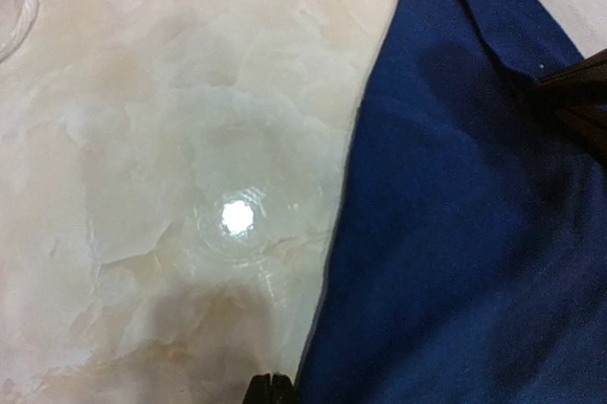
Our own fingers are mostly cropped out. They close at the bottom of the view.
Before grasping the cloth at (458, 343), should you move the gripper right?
yes
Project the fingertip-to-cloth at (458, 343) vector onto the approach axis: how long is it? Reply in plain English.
1.3 centimetres forward.
